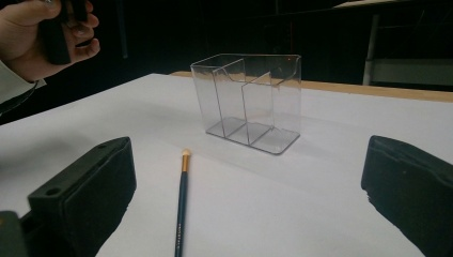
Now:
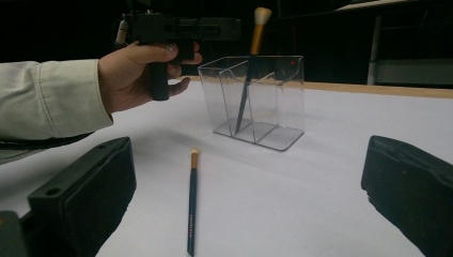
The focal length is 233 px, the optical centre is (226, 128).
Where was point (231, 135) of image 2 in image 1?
[224, 136]
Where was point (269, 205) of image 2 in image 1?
[262, 213]
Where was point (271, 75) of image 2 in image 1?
[267, 75]
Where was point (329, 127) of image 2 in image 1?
[326, 130]
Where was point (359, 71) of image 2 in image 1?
[355, 70]
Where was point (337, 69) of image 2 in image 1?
[333, 67]
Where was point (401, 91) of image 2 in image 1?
[399, 92]
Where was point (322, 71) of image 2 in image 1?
[318, 69]
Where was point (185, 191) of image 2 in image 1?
[174, 195]
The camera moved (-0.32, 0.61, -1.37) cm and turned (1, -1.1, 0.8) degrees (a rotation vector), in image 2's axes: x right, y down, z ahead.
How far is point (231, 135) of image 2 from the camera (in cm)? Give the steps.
Same point in image 1: (224, 136)
Lens distortion: small
With the camera's turn undone = (224, 136) rotated by (-1, 1.1, -0.8) degrees = (229, 140)
Parallax in y = 140 − 135 = 5 px, too small to triangulate
Depth ≈ 33.4 cm
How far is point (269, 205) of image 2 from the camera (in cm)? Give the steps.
Same point in image 1: (262, 213)
Lens distortion: small
With the camera's turn undone = (262, 213) rotated by (-1, 1.1, -0.8) degrees = (268, 217)
Parallax in y = 217 − 205 = 12 px
Pixels from centre = 217 − 128 = 89 px
Depth = (focal length × move down − pixels from centre × move ahead) / parallax = (233 × 0.61 − 89 × (-1.37)) / 12 = (142.13 − (-121.93)) / 12 = 264.06 / 12 = 22.0 cm
